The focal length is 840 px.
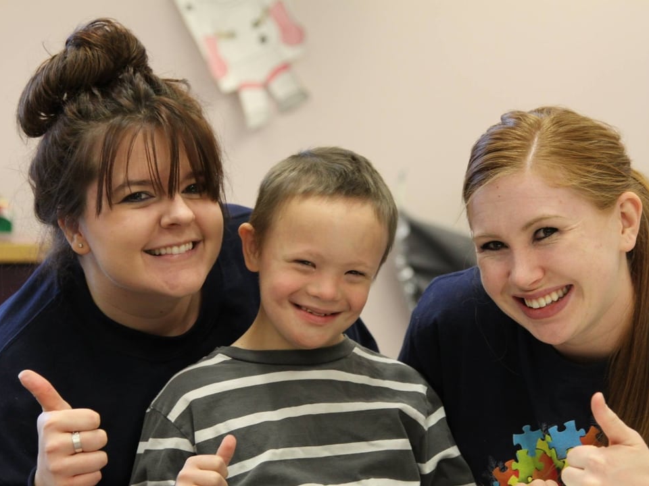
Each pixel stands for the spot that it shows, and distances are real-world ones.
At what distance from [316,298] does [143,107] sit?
440 millimetres

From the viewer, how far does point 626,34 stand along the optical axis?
10.6 ft

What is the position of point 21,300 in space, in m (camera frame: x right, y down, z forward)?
(-0.56, 0.11, 1.56)

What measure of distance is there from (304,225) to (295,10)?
1.63 metres

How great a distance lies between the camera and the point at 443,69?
3.01 meters

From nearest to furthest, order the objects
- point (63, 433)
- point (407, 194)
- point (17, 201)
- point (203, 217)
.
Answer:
point (63, 433)
point (203, 217)
point (17, 201)
point (407, 194)

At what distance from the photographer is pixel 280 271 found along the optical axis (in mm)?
1402

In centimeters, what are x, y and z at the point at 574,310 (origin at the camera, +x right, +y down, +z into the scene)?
(40, 11, 131)

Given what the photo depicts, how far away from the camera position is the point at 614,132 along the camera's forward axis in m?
1.41

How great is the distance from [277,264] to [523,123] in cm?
48

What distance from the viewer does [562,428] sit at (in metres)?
1.42

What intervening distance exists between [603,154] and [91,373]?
0.94 m

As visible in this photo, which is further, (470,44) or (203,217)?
(470,44)

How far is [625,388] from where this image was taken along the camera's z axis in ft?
4.45

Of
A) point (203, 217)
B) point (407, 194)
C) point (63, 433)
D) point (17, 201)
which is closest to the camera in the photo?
point (63, 433)

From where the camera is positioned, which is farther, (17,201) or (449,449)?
(17,201)

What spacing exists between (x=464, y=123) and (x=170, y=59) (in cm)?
108

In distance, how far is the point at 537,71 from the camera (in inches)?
123

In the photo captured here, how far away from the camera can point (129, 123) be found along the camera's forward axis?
1.39 m

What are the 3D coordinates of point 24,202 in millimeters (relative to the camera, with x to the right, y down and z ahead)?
(-894, -120, 2510)

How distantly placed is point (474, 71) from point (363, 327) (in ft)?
5.15

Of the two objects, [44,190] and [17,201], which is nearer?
[44,190]

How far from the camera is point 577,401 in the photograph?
1405 millimetres
